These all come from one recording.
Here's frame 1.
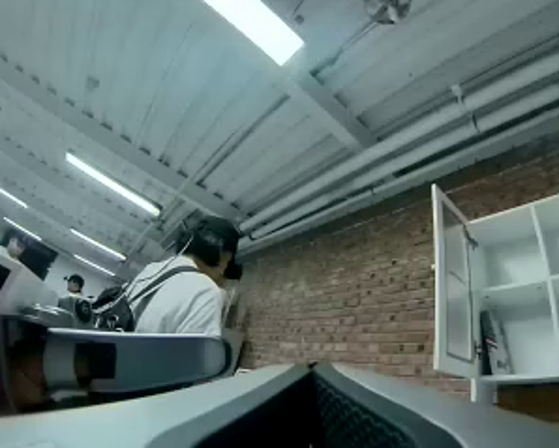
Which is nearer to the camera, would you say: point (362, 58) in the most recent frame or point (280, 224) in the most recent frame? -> point (362, 58) in the most recent frame
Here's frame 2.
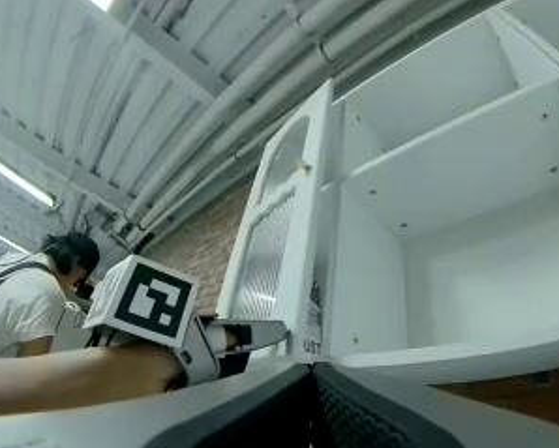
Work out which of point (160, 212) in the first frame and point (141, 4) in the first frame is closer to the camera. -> point (141, 4) in the first frame
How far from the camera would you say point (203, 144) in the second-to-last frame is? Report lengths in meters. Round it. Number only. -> 2.6
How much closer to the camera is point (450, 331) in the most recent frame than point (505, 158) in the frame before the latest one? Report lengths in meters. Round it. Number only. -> 0.9
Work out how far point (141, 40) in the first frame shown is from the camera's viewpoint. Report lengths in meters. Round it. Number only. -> 1.8
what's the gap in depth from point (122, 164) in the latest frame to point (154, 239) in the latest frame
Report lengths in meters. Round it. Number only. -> 0.5
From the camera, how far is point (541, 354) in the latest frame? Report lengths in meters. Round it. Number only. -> 0.2
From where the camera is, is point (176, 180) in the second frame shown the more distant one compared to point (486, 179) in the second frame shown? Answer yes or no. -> yes
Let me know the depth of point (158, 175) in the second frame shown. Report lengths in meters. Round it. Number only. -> 2.0
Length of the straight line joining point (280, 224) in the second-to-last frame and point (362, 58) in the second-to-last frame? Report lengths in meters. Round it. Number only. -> 1.6
